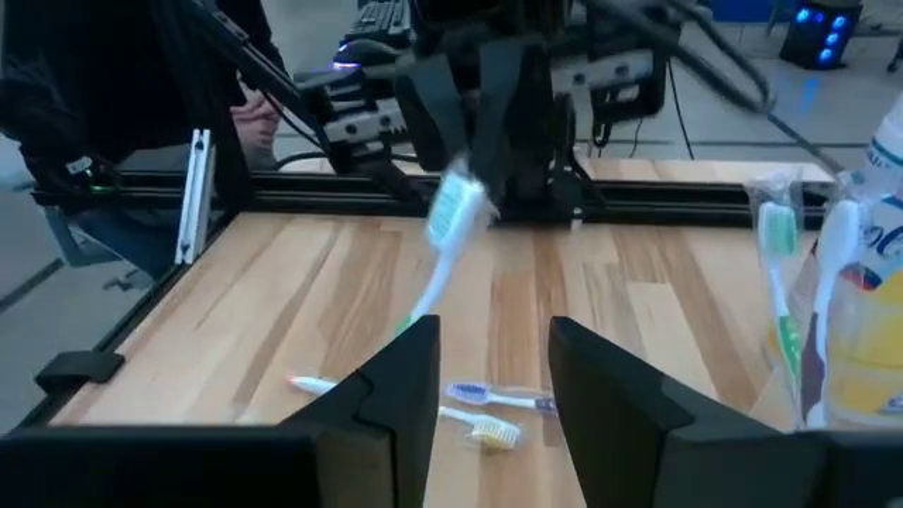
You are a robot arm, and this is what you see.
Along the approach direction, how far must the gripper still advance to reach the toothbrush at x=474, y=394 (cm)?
18.4cm

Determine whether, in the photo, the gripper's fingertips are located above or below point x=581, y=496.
Above

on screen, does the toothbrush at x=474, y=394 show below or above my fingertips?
Below

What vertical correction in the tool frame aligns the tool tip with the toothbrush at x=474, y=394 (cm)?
Down: 15.9cm

